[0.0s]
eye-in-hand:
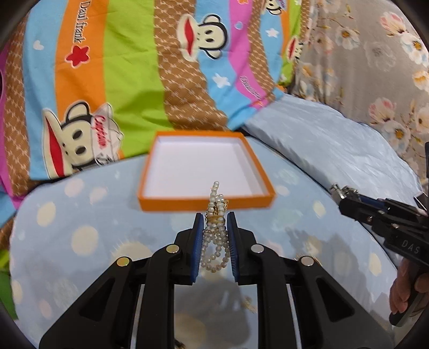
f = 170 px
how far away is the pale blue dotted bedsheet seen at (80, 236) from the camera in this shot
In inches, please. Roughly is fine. Approximately 7 inches.
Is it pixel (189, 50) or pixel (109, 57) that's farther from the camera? Pixel (189, 50), by depth.
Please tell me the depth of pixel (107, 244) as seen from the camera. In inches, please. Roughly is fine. It's roughly 7 inches from the lens.
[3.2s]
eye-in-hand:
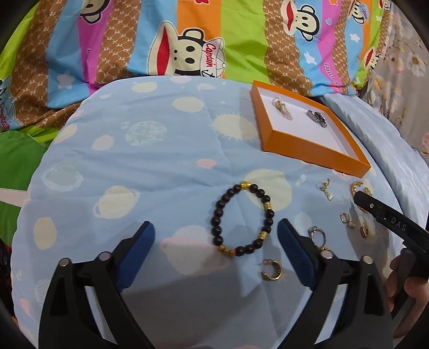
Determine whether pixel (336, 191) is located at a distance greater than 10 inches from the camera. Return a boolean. False
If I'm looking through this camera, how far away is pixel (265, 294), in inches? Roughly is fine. Around 4 inches.
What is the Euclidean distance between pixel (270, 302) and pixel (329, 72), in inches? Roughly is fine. Looks like 31 inches.
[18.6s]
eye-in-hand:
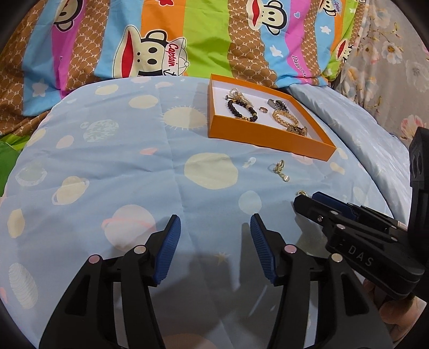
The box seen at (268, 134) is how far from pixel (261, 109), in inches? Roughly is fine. 5 inches
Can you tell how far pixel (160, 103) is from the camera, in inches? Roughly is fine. Estimated at 9 inches.
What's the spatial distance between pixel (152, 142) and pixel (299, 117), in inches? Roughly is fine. Around 12 inches, point to point.
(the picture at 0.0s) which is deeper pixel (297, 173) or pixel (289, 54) It would be pixel (289, 54).
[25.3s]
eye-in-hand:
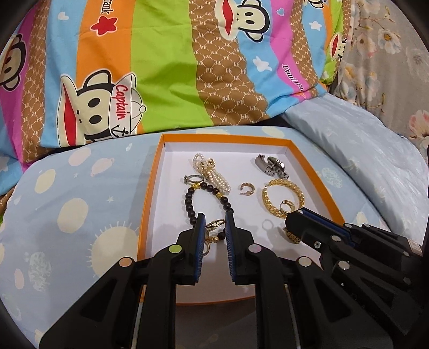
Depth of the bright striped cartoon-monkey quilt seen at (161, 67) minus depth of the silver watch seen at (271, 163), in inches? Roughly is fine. Roughly 2 inches farther from the camera.
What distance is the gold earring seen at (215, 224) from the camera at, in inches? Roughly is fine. It's 6 inches away.
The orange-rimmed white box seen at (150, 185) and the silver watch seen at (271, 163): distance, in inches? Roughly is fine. About 6 inches.
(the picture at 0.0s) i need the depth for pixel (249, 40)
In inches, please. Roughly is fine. The depth is 20 inches.
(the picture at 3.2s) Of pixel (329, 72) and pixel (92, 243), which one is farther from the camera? That would be pixel (329, 72).
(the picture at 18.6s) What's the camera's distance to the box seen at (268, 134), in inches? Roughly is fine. It's about 8 inches away.
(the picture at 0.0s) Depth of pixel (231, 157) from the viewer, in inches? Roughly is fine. Approximately 14 inches.
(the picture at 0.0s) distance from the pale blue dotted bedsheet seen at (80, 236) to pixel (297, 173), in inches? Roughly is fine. They're about 17 inches apart.
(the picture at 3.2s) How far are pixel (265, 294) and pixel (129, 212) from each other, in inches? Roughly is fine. Approximately 5 inches.
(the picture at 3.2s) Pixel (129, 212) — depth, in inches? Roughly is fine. Pixel (129, 212) sits about 5 inches away.
